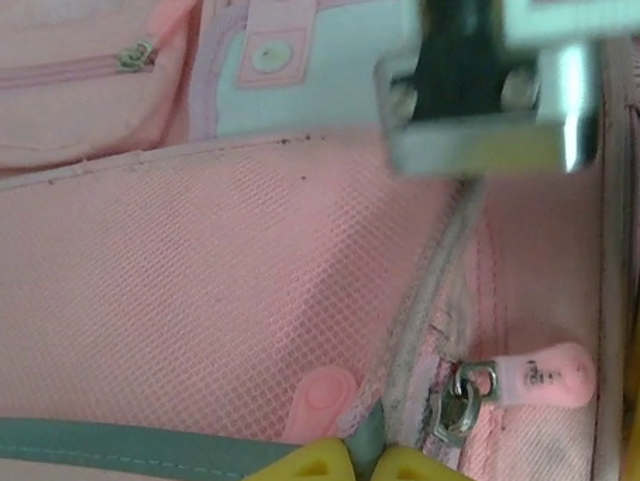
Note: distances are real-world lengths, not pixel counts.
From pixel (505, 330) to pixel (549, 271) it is 2cm.
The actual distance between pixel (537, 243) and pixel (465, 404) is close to 5cm.
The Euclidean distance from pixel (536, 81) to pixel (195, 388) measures 10cm.
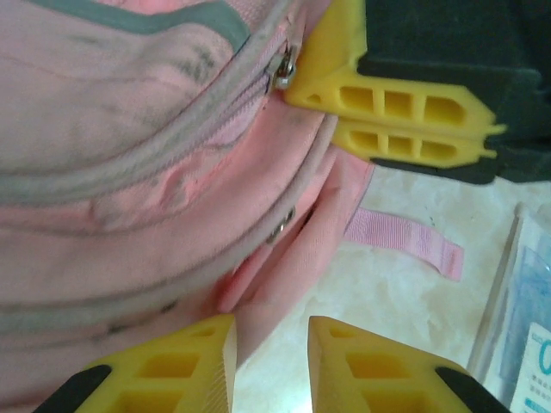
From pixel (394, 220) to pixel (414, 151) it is 14cm.
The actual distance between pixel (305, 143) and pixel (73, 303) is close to 9cm.
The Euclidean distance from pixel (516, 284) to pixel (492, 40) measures 25cm.
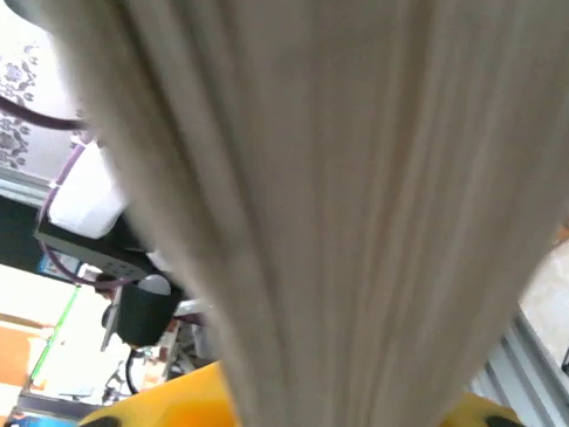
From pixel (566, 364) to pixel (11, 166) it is 82cm.
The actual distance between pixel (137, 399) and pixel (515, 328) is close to 42cm.
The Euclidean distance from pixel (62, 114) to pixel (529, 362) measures 71cm.
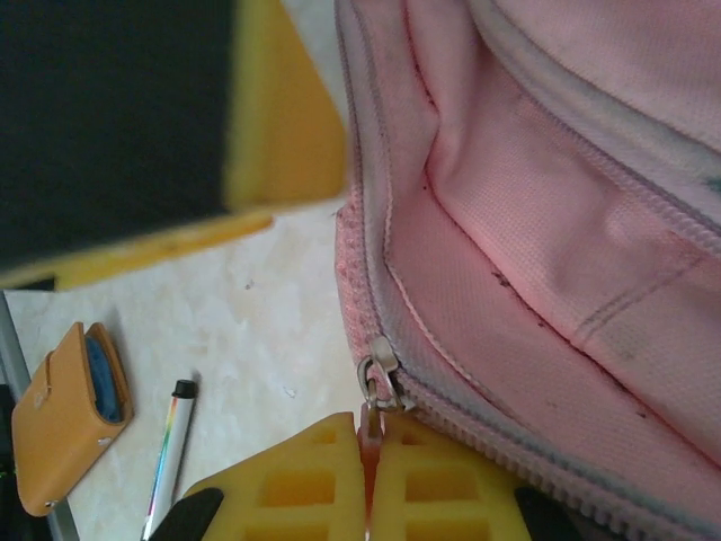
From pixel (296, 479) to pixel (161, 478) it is 18cm.
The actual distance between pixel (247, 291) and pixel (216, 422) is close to 6cm.
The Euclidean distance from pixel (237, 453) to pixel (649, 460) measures 16cm.
